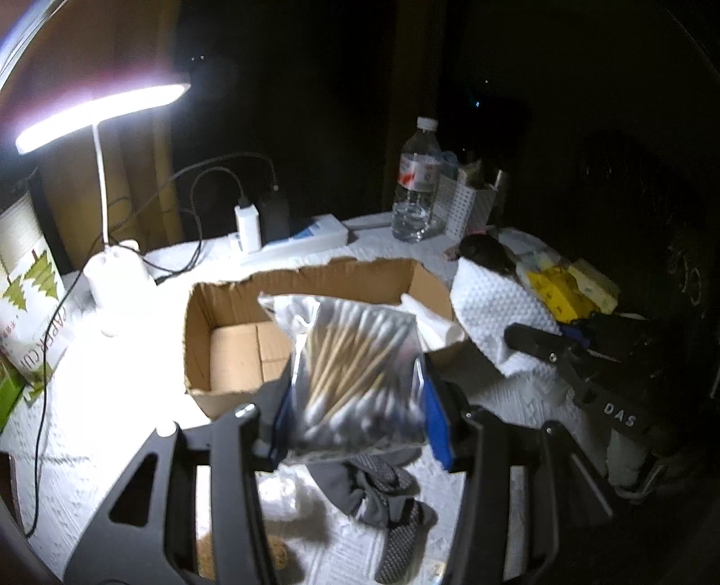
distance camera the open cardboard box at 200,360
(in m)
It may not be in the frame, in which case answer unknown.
0.226 meters
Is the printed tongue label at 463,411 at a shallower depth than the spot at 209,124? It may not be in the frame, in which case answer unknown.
unknown
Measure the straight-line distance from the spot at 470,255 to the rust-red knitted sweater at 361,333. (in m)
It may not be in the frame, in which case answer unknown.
unknown
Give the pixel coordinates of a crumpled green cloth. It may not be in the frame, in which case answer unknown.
unknown
